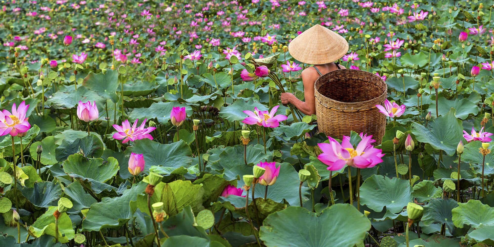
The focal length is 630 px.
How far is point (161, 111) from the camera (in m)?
4.432
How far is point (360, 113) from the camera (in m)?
3.758
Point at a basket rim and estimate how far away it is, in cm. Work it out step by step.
Pixel: (349, 103)
Edges: (313, 87), (386, 87)
Size in the image = 386 - 313 = 73 px
Real size: about 45.0 cm
Distance = focal length * real size / size in the image = 630 * 45.0 / 73 = 388.4 cm
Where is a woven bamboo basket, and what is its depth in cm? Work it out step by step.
Pixel: (350, 103)
Edges: (314, 85), (385, 120)
Size in the image = sqrt((385 - 314)^2 + (120 - 85)^2) = 79 px
Real size: about 49.3 cm
Distance = focal length * real size / size in the image = 630 * 49.3 / 79 = 393.2 cm
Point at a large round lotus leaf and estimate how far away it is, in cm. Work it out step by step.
Pixel: (441, 133)
Edges: (411, 132), (462, 133)
Size in the image = sqrt((462 - 411)^2 + (133 - 132)^2) = 51 px
Real size: about 29.5 cm
Distance = focal length * real size / size in the image = 630 * 29.5 / 51 = 364.4 cm
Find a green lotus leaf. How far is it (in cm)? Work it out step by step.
Pixel: (385, 193)
Edges: (360, 192), (411, 195)
Size in the image = sqrt((411 - 360)^2 + (195 - 192)^2) = 51 px
Real size: about 27.4 cm
Distance = focal length * real size / size in the image = 630 * 27.4 / 51 = 338.5 cm
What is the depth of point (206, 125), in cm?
463.3
